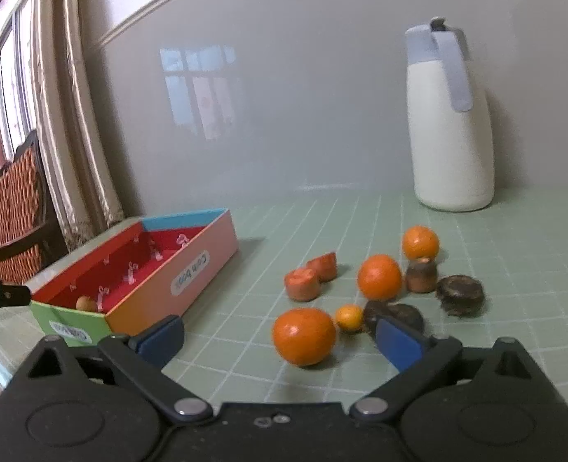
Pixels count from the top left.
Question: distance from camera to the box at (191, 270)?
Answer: 299mm

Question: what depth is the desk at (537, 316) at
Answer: 167mm

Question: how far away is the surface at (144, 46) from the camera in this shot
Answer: 600mm

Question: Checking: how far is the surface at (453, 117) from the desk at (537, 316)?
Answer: 261mm

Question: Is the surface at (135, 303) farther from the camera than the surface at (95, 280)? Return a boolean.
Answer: false

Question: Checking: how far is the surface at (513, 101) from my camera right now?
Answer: 370mm

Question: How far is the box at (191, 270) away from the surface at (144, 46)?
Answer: 632mm

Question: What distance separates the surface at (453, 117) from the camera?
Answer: 326mm

